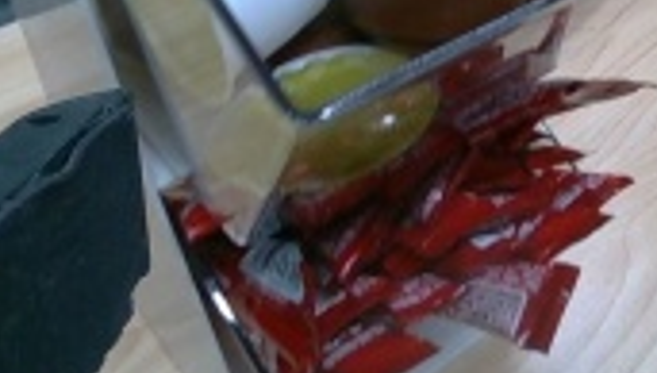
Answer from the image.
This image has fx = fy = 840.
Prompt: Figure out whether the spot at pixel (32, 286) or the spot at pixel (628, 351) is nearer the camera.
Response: the spot at pixel (32, 286)

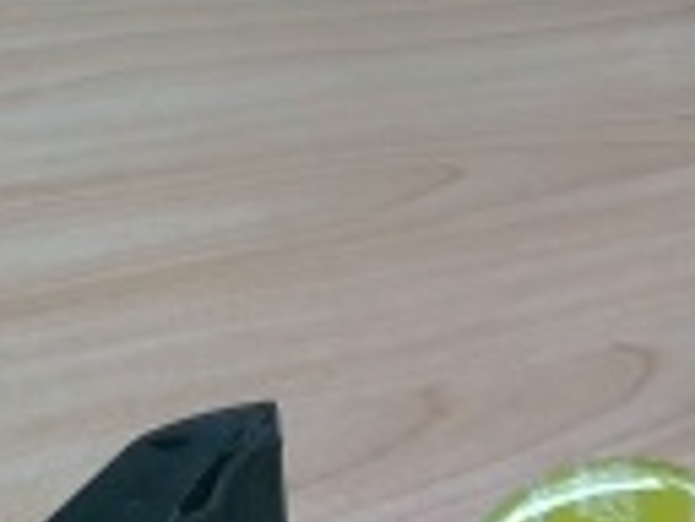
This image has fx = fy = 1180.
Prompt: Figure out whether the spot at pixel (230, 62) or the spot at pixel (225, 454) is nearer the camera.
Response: the spot at pixel (225, 454)

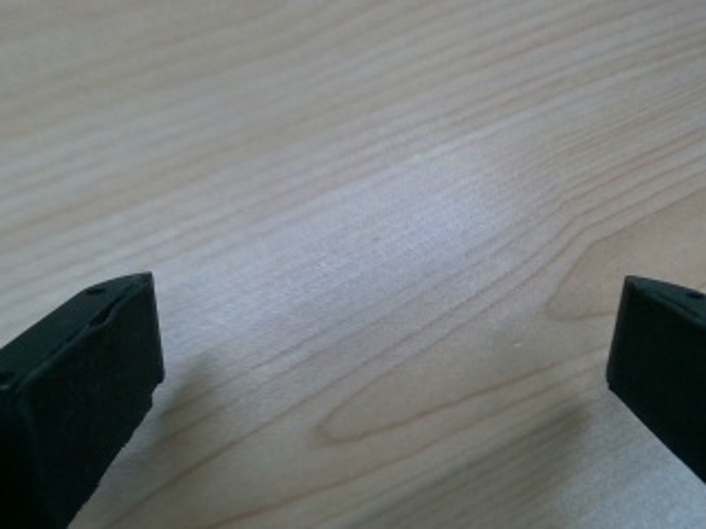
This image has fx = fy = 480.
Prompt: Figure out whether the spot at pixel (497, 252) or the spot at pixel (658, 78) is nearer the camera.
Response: the spot at pixel (497, 252)

